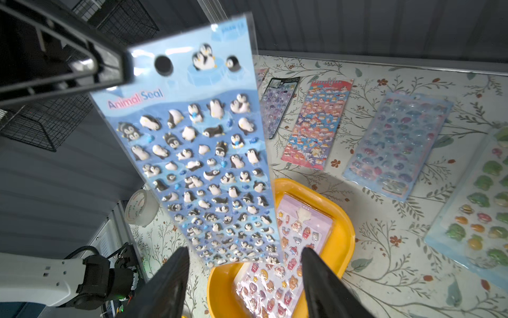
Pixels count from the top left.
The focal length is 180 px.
In the gripper's camera frame, the direction toward the blue penguin sheet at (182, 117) is up.
With the gripper as reference, the blue penguin sheet sits to the left.
